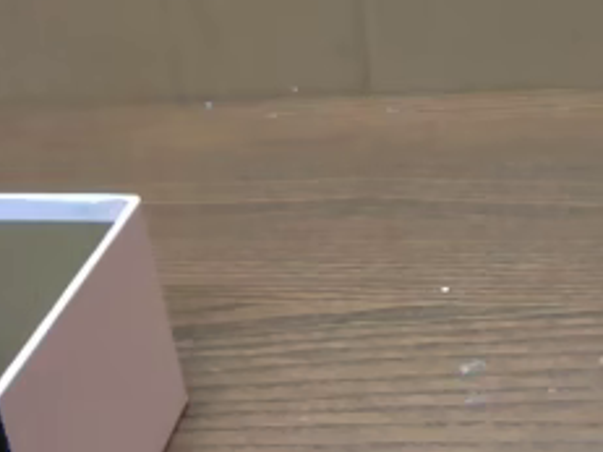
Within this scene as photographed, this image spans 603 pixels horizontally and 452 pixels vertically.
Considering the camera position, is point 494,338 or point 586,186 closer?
point 494,338

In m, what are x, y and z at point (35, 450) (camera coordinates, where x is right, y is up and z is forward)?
(-0.075, -0.063, 0.260)

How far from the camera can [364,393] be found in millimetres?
369

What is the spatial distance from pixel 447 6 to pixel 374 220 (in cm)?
18.9

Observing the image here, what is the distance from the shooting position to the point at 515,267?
425 millimetres

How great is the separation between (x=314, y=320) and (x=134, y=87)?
32.5 cm

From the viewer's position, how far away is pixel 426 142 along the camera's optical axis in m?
0.555

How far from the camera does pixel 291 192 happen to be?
0.521 m

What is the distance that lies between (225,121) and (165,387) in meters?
0.299

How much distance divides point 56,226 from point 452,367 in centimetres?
17.4

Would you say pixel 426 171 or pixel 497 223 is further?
pixel 426 171

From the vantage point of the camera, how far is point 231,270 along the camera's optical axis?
18.06 inches

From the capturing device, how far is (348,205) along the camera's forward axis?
50.0 cm

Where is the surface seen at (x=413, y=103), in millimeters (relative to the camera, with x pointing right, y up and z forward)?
(82, 89, 605)

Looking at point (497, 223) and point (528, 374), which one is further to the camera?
point (497, 223)

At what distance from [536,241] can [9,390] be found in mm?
285

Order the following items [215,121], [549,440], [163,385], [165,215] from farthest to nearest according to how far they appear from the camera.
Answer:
[215,121] → [165,215] → [163,385] → [549,440]

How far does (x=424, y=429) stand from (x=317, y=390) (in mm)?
52

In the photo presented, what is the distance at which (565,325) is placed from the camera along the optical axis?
38.3cm

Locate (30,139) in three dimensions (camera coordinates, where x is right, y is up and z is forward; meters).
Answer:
(-0.195, 0.064, 0.635)

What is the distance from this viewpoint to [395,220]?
1.571 feet

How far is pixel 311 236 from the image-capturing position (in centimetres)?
47.8

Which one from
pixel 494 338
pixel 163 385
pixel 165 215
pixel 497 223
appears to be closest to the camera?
pixel 163 385
